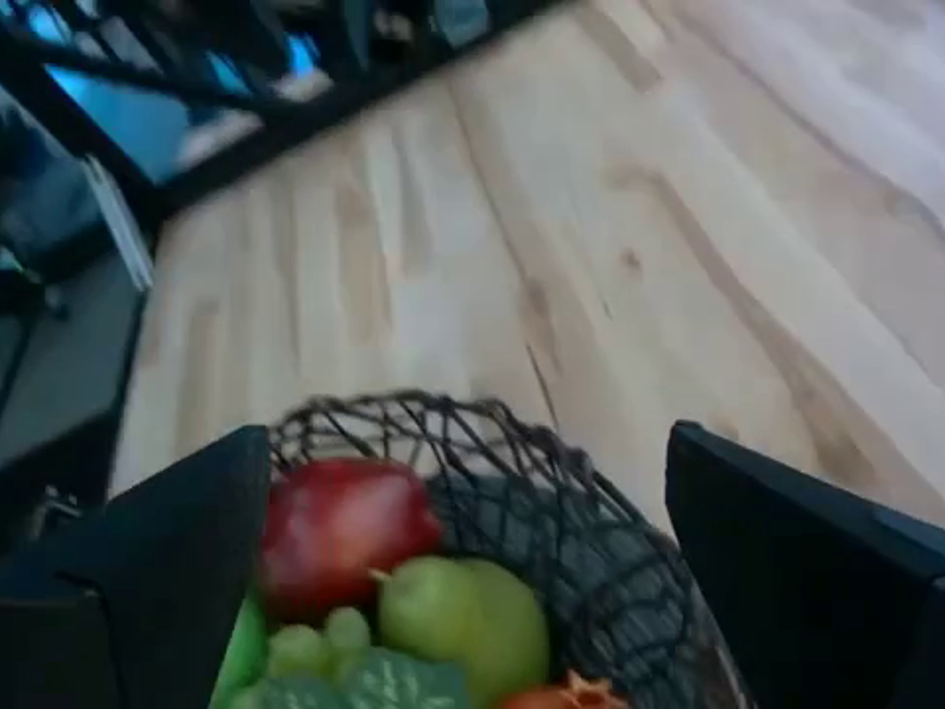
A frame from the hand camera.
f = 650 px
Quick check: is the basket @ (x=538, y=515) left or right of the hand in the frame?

right

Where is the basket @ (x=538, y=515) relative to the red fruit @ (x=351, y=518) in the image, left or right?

right

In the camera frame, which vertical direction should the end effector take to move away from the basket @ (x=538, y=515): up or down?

up

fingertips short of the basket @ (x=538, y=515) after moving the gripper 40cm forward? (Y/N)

N

